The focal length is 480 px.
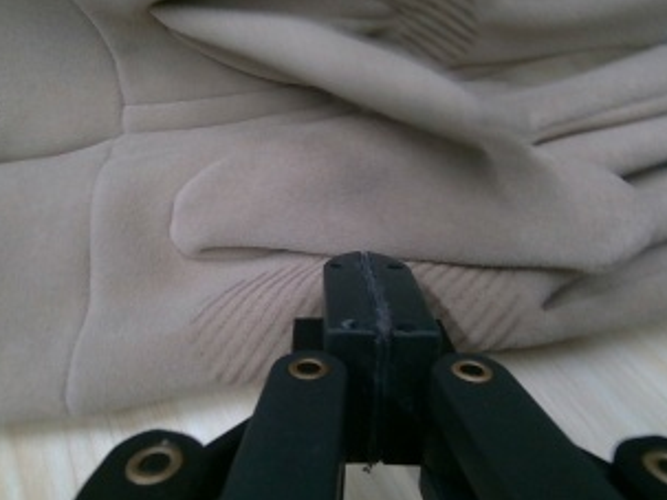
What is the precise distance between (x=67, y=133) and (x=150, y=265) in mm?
75

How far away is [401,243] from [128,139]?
4.24 inches

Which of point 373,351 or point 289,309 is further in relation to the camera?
point 289,309

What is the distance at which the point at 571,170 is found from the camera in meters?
0.12

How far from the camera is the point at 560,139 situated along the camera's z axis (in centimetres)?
13.7

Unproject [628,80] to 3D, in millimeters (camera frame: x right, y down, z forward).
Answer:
(85, -49, 141)

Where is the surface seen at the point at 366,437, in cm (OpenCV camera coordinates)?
(0.5, 3.0, 7.7)

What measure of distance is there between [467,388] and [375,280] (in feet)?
0.10

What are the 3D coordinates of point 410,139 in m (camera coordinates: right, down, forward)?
(0.021, -0.031, 0.136)

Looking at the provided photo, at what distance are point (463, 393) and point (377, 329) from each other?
0.055 ft

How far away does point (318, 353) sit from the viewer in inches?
2.84

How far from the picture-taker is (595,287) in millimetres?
120

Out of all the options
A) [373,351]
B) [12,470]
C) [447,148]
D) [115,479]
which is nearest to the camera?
[115,479]

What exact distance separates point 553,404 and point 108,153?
15.7cm

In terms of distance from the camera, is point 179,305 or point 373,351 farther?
point 179,305

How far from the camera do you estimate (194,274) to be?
4.75 inches

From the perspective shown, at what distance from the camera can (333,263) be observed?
99 mm

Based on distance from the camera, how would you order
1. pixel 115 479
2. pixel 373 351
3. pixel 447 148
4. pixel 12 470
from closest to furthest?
pixel 115 479 → pixel 373 351 → pixel 12 470 → pixel 447 148

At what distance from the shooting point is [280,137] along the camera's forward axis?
0.489ft

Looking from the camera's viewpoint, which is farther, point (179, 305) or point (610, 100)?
point (610, 100)

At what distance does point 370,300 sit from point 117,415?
6.0 cm

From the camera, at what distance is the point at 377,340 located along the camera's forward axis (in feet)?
0.24

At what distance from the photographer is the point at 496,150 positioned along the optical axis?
0.389 ft
